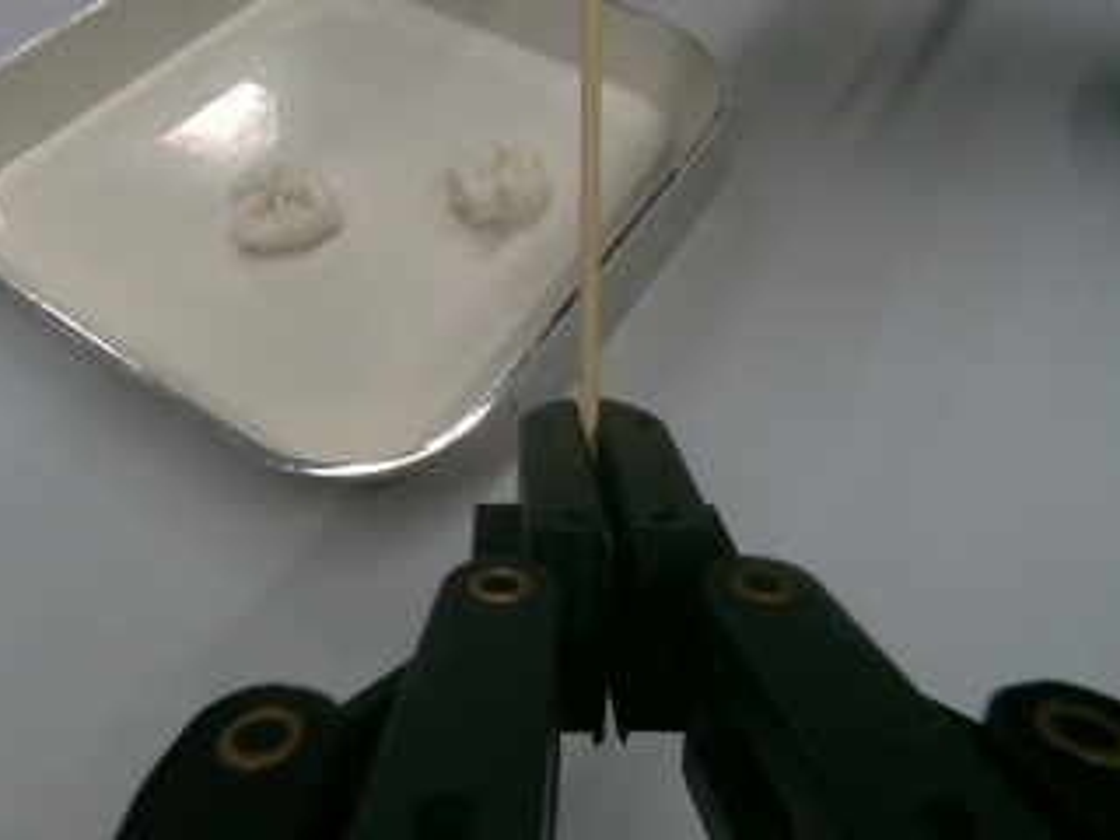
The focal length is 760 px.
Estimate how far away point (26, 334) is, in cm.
16.3
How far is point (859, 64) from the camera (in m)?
0.218
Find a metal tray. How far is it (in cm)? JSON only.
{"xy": [341, 348], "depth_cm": 16.0}
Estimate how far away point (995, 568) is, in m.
0.140
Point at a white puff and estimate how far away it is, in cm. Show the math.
Position in the image: (285, 204)
Edges: (232, 206), (337, 206)
Size in the image = 337 - 232 = 105 px
Actual size ≈ 2.3 cm
Distance = focal length · actual size / size in the image = 760 · 2.3 / 105 = 16.6 cm
